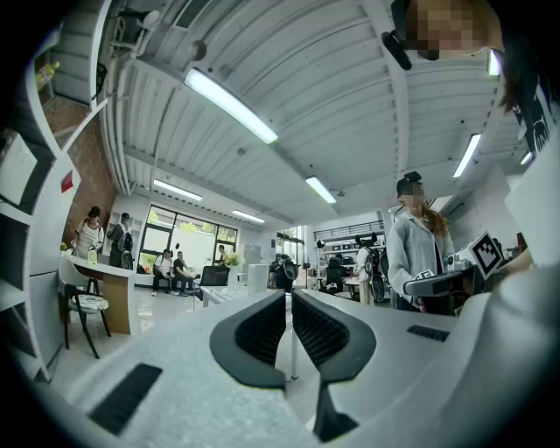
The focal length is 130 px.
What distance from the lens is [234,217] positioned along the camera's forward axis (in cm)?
513.2

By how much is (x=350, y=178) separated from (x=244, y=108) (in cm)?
256.2

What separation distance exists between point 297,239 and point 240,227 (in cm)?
233.2

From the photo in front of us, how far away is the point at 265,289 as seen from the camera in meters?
0.867

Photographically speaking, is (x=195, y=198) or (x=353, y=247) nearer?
(x=195, y=198)

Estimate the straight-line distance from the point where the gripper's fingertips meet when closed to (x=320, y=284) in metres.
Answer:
3.833

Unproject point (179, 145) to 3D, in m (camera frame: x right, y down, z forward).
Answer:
(-1.915, -1.448, 1.851)

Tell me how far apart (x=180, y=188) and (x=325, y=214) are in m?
4.470

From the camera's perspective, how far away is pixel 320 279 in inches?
136.54

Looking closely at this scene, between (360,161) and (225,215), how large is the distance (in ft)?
15.722

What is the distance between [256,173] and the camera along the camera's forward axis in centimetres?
278.8

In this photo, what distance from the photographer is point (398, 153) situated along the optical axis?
184.3 centimetres

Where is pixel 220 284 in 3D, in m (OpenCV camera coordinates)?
(-1.130, 1.076, 2.091)

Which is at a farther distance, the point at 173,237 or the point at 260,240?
the point at 260,240

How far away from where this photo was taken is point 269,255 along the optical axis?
5182 millimetres

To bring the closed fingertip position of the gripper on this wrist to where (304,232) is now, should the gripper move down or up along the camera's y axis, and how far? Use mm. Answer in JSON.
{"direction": "down", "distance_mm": 253}

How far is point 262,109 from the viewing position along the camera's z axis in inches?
56.86

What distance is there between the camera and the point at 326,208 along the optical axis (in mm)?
4424

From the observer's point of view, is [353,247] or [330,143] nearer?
[330,143]

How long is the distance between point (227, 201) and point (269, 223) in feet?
6.099

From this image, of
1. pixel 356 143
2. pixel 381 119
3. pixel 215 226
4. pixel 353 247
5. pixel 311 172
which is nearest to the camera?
pixel 381 119

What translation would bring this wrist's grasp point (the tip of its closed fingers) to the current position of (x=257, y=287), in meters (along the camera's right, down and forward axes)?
(-0.183, 0.369, 0.714)

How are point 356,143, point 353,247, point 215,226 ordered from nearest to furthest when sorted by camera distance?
point 356,143 → point 353,247 → point 215,226

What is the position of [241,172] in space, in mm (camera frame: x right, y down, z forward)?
(-949, -1141, 2748)

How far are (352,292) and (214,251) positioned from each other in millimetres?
4693

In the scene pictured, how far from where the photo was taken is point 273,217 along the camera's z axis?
466.6 centimetres

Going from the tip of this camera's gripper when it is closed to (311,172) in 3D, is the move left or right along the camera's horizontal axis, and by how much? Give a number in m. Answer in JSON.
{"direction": "right", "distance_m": 0.594}
